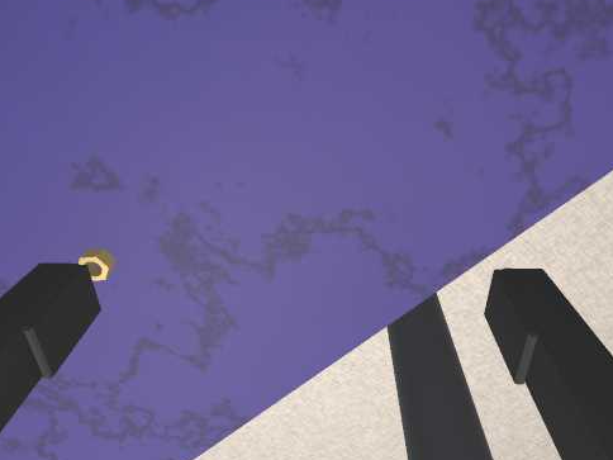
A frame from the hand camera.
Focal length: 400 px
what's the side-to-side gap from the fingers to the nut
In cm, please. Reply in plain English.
Looks like 14.6cm left.
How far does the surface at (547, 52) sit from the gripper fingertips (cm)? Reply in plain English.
I estimate 20.4cm.
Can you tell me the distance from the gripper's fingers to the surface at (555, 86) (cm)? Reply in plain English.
Around 20.8cm to the surface at (555, 86).
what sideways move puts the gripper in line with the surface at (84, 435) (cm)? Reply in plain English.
My estimate is 21.3cm left.
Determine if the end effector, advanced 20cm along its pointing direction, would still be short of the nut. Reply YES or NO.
NO
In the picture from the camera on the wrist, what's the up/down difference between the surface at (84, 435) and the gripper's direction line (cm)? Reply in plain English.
29.9cm down.
